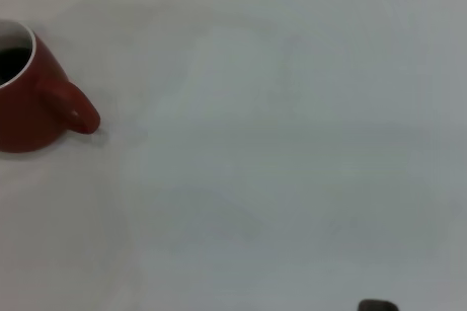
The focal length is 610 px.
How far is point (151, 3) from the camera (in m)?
0.638
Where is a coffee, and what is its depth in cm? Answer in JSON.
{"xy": [8, 62], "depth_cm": 55.3}
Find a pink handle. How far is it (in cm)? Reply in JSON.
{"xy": [62, 96], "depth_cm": 50.5}
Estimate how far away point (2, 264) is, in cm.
49.7
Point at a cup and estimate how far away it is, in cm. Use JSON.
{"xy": [17, 117], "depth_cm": 50.5}
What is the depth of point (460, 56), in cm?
60.4
